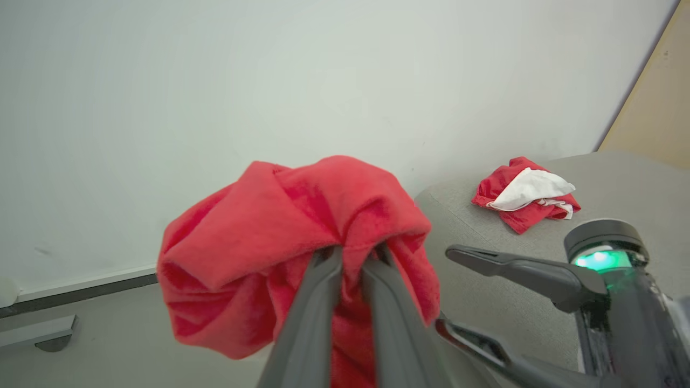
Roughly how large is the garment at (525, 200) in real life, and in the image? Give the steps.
Actual span ≈ 12.7 cm
Opposite edges: (509, 225), (547, 170)
Span in the image = sqrt((547 - 509)^2 + (225 - 170)^2) = 67 px
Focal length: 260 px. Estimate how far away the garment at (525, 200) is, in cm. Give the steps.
Distance = focal length * actual span / span in the image = 260 * 12.7 / 67 = 49.3 cm
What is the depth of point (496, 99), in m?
0.916
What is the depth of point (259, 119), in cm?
64.0
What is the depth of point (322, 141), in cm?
74.0
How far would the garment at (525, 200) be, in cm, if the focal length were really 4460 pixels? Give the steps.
Distance = focal length * actual span / span in the image = 4460 * 12.7 / 67 = 845.4 cm
